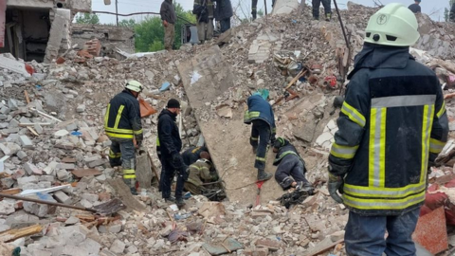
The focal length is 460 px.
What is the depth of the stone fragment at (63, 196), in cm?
572.7
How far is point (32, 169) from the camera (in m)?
6.609
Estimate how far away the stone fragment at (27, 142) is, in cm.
744.1
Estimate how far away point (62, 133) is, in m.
8.082
